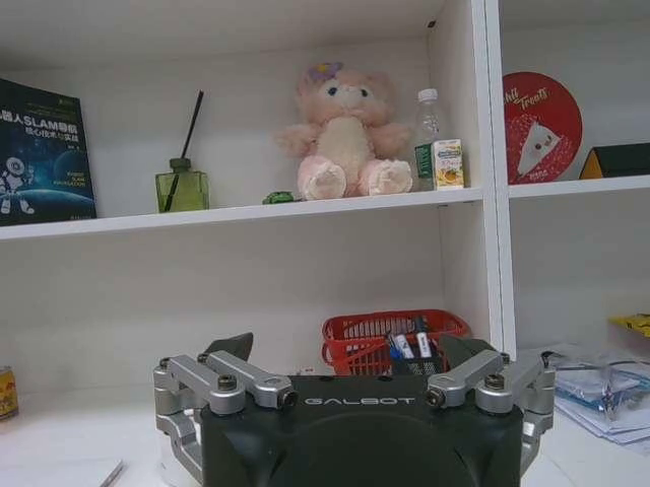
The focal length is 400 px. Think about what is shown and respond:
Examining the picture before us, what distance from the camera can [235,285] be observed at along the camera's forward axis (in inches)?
32.62

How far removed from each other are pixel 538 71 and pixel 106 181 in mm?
903

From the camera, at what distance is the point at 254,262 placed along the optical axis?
82.5 centimetres

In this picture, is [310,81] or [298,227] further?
[298,227]

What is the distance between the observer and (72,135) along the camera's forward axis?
775mm

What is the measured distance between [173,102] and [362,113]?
388mm

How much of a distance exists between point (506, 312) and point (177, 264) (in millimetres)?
625

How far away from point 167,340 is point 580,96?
0.983 m

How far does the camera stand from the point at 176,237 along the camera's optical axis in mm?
822

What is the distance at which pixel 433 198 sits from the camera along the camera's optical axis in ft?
1.907

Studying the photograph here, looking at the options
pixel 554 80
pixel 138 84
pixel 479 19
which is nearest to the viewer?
pixel 479 19

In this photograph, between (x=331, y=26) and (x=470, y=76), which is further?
(x=331, y=26)

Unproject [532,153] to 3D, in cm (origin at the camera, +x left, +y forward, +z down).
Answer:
(-38.1, 73.8, -17.8)

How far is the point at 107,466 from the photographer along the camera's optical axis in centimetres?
53.1

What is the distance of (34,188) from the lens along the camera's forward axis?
27.50 inches

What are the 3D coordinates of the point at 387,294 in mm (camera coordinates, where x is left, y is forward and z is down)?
(-125, 831, 93)

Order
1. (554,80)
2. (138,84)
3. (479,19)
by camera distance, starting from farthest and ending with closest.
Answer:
1. (138,84)
2. (554,80)
3. (479,19)

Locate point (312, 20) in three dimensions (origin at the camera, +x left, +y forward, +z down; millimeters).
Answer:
(26, 696, -401)

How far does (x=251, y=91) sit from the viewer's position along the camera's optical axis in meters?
0.802

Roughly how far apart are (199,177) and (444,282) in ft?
1.751

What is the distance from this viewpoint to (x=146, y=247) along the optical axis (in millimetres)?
824

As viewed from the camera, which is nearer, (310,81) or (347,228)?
(310,81)

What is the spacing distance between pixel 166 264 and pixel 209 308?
0.423ft
